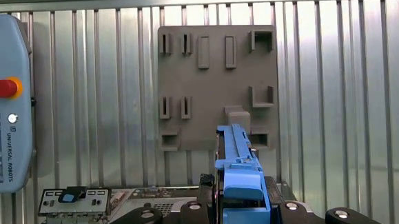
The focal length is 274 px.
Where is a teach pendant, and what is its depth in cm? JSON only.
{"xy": [10, 111], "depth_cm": 44.2}
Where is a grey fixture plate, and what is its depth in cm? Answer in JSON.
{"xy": [217, 85], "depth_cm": 47.5}
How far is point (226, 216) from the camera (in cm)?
11.6
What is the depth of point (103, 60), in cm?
48.6
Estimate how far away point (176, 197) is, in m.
0.434
